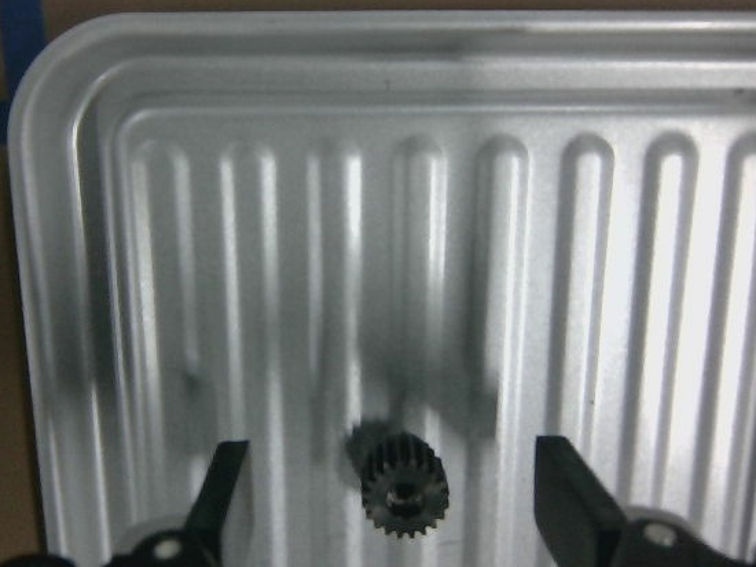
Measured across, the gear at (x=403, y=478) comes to 2.1 cm.
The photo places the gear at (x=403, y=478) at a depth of 15.0 cm.
